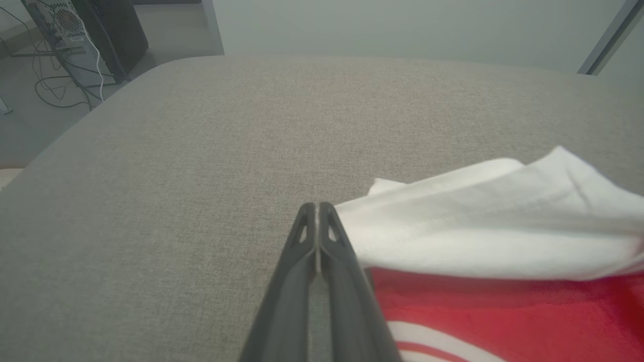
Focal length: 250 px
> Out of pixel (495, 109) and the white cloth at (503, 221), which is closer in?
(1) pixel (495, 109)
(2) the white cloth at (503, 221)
2
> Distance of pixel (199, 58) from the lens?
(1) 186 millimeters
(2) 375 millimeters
2
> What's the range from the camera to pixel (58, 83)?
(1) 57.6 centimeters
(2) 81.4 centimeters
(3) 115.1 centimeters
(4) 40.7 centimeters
3
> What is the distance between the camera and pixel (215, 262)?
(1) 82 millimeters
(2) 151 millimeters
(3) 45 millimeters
2
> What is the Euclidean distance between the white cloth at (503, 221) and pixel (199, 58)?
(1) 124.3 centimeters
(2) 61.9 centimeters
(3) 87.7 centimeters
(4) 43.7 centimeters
4
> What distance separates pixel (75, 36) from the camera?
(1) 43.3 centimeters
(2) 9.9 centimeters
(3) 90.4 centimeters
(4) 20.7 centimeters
3
